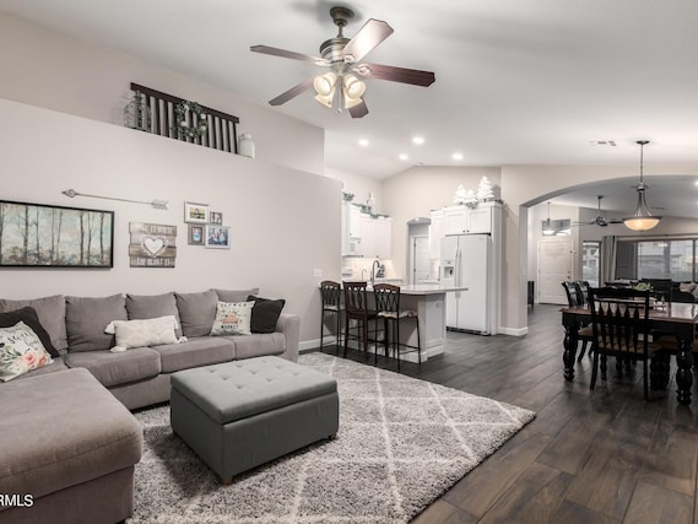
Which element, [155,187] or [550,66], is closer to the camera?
[550,66]

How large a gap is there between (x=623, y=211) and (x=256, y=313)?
12280mm

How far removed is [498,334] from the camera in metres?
6.48

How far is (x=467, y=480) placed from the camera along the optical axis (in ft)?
6.90

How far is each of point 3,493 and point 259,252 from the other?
352 cm

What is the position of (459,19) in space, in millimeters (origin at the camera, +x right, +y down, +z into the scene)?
(767, -1695, 2605)

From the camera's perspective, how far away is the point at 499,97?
373 cm

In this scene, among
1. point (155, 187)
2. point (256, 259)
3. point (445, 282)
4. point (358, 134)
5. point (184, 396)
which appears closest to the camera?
point (184, 396)

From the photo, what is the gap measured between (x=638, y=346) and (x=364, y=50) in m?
3.47

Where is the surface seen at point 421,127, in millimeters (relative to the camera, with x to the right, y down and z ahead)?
(954, -1790, 4936)

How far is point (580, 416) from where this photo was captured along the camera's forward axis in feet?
9.78

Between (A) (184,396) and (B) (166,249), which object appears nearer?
(A) (184,396)

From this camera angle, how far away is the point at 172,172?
3.90 meters

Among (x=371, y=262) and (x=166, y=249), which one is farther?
(x=371, y=262)

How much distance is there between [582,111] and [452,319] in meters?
4.02

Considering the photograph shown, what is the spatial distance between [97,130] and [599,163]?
257 inches

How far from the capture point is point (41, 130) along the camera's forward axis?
308 centimetres

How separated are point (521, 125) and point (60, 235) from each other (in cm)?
492

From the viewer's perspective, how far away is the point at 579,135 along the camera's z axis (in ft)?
14.7

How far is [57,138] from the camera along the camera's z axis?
316 cm

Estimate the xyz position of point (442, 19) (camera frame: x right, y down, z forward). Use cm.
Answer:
(65, -171, 263)

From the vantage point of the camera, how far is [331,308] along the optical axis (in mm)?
5202

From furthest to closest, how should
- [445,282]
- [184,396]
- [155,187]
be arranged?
[445,282]
[155,187]
[184,396]
